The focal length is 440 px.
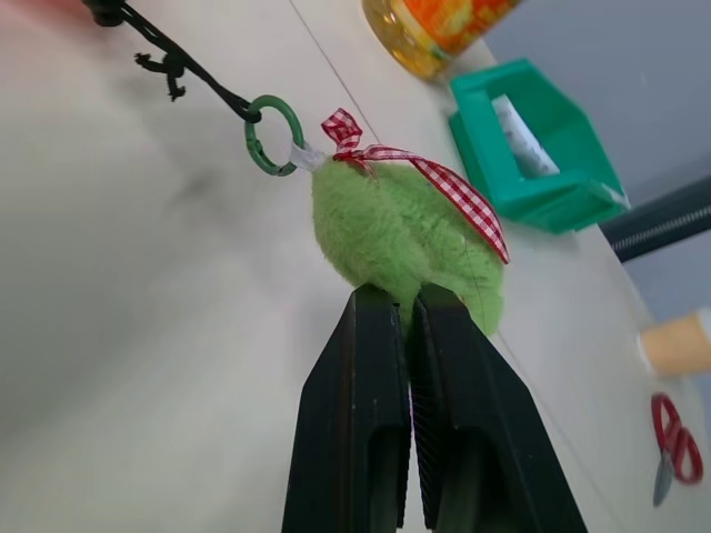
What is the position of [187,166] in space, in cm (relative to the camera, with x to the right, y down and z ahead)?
(-6.7, -4.2, 18.1)

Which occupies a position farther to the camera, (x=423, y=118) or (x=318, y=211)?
(x=423, y=118)

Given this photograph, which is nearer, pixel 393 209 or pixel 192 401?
pixel 393 209

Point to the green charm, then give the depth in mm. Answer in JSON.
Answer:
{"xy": [406, 239], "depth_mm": 99}

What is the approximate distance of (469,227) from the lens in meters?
0.116

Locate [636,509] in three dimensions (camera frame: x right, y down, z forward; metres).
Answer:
(0.213, 0.181, 0.326)

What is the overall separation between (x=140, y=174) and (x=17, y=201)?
0.140ft

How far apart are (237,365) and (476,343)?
108mm

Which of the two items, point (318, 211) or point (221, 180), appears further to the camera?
point (221, 180)

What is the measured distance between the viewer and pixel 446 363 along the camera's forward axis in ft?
0.225

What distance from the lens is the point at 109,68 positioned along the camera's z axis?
0.173 m

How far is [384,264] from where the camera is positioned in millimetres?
91

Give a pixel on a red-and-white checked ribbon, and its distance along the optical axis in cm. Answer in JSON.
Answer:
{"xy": [428, 178], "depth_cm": 11.8}

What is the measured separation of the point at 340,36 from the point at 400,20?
0.190ft

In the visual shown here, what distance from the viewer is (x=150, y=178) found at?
16.7 cm

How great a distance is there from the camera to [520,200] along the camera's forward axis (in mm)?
349

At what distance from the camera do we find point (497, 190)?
13.17 inches

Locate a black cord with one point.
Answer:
(176, 64)

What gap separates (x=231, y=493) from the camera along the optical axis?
0.449 ft

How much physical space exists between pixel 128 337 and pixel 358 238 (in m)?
0.087
